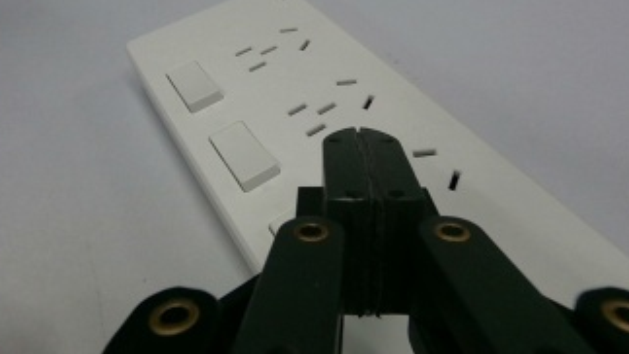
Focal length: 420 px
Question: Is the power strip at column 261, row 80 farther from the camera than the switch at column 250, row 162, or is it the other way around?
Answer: The power strip.

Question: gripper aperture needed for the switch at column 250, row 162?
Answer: 1.3cm.

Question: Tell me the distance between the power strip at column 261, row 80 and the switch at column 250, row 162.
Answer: 4.1cm.

